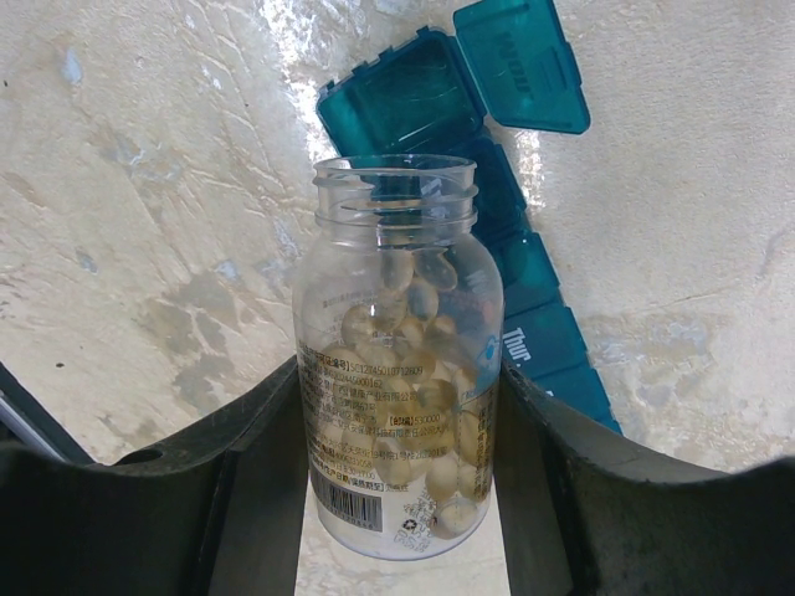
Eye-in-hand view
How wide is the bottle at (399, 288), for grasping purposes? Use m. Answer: ~0.047 meters.
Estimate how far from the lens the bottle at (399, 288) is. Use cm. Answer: ~10.0 centimeters.
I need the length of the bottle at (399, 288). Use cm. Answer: ~9.4 centimeters.
